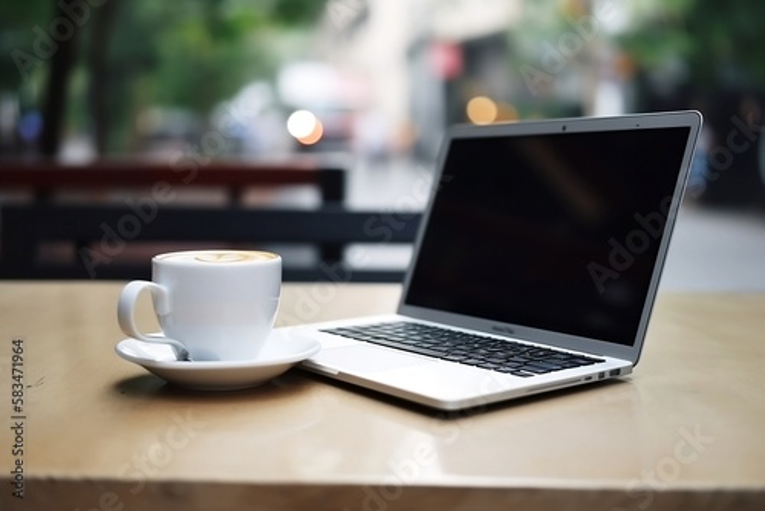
distance from camera to the laptop keyboard?
Answer: About 107.1 cm.
Could you tell me how long the white coffee cup is in the real world?
Answer: About 11.9 cm.
How long is the white saucer in reality?
Answer: About 14.4 cm.
How long is the laptop seen at x=527, y=262 in actual size?
Answer: About 35.5 cm.
Need the farther of the white saucer and the laptop seen at x=527, y=262 from the camera.
Answer: The laptop.
Quick check: the white coffee cup wider than 10 cm? Return a boolean.
Answer: False
